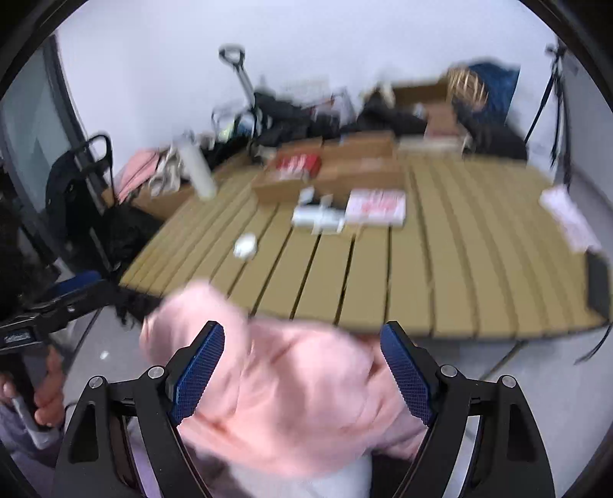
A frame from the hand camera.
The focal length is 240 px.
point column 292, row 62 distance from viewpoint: 852 millimetres
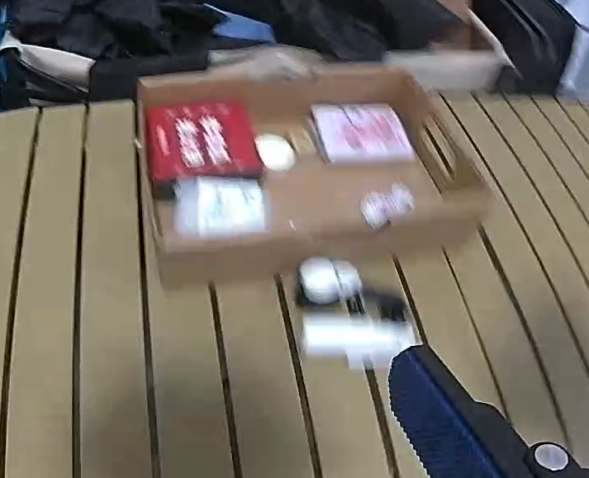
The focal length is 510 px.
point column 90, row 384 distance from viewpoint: 360 millimetres
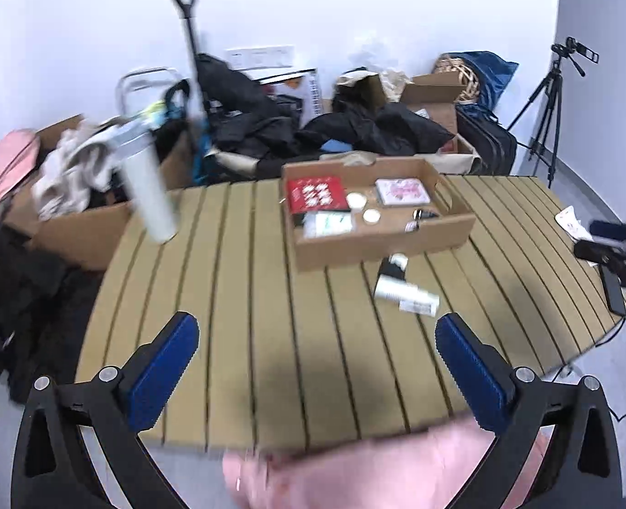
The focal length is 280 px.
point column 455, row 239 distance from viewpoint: 455 millimetres
